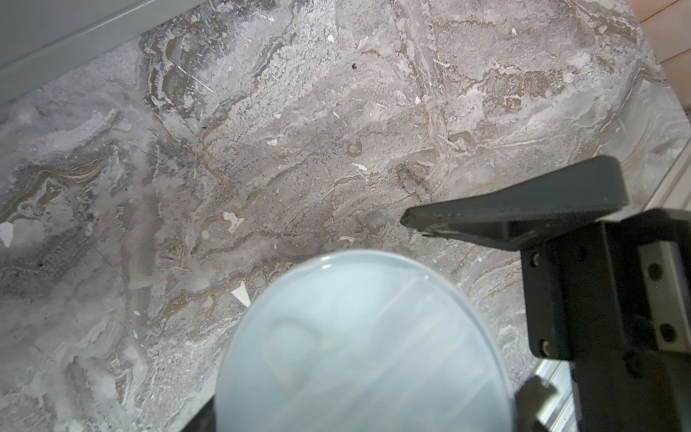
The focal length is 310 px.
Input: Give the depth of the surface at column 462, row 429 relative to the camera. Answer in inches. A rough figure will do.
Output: It's 3 inches away.
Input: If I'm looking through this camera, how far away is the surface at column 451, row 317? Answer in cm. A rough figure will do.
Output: Its depth is about 8 centimeters.
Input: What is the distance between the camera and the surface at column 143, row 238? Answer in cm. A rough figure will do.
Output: Maybe 20 centimeters.
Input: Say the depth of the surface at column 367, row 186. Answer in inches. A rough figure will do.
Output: I'd estimate 10 inches.
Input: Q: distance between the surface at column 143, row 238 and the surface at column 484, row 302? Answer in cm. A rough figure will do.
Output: Somewhere around 27 centimeters.
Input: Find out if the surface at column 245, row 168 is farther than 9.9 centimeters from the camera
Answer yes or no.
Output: Yes
